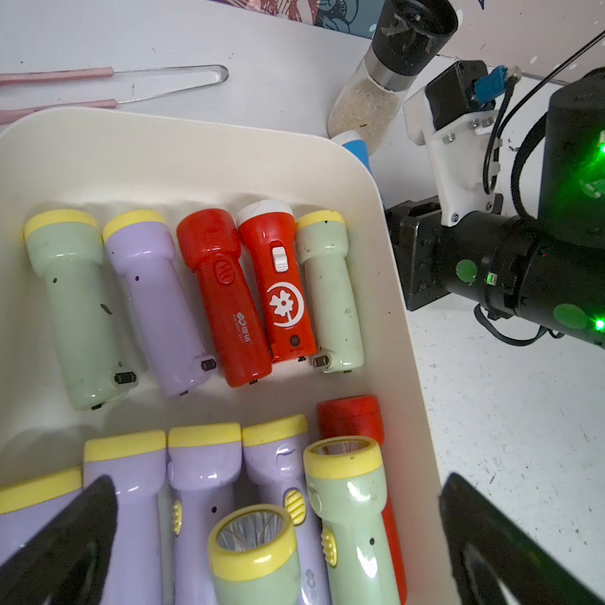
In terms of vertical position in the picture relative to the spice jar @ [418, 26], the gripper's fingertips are further down.
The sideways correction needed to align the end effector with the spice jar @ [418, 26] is 108 millimeters right.
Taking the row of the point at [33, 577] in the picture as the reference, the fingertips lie above it.
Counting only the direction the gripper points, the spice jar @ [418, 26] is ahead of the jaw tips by 255 millimeters.
